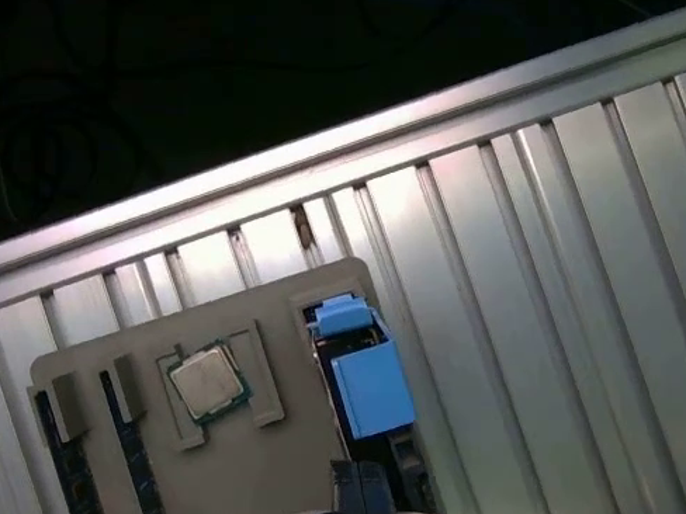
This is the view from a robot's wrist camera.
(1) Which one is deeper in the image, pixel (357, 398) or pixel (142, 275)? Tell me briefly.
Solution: Of pixel (142, 275) and pixel (357, 398), the one farther from the camera is pixel (142, 275).
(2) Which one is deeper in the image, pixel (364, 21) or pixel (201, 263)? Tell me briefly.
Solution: Of pixel (201, 263) and pixel (364, 21), the one farther from the camera is pixel (364, 21).
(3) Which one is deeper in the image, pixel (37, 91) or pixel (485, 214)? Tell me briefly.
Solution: Of pixel (485, 214) and pixel (37, 91), the one farther from the camera is pixel (37, 91).
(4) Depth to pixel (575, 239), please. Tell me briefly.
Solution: Pixel (575, 239) appears at a camera distance of 339 mm.
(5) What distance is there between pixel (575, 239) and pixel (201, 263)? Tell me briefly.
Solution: distance from pixel (575, 239) to pixel (201, 263) is roughly 226 mm
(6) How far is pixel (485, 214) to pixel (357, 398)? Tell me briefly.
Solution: The Euclidean distance from pixel (485, 214) to pixel (357, 398) measures 198 mm.
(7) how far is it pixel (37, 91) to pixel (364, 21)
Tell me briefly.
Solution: The Euclidean distance from pixel (37, 91) to pixel (364, 21) measures 703 mm.
